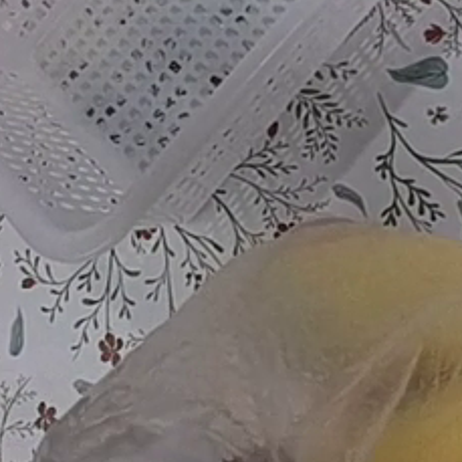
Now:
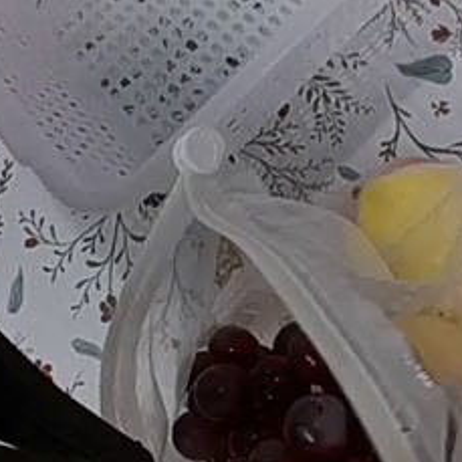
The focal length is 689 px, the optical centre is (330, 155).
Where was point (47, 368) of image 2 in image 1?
[51, 411]
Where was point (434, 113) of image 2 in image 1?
[431, 121]
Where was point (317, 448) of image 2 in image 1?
moved
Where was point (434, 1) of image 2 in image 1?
out of view
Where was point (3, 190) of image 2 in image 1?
out of view
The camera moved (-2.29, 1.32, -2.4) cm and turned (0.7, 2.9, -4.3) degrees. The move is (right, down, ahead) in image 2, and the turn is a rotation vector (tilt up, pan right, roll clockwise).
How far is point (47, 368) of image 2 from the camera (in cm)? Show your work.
In image 1: (51, 411)
Lens distortion: too large to triangulate
Depth ≈ 37.9 cm
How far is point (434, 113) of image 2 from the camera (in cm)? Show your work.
In image 1: (431, 121)
Lens distortion: small
Without the rotation = (431, 121) rotated by (-0.7, -2.9, 4.3) degrees = (398, 136)
Disparity in x = 398 − 434 = -36 px
Pixels from centre = 398 − 330 = 68 px
Depth = (focal length × move right − pixels from centre × move ahead) / disparity = (689 × (-2.29) − 68 × (-2.4)) / (-36) = (-1577.81 − (-163.2)) / (-36) = -1414.61 / (-36) = 39.3 cm
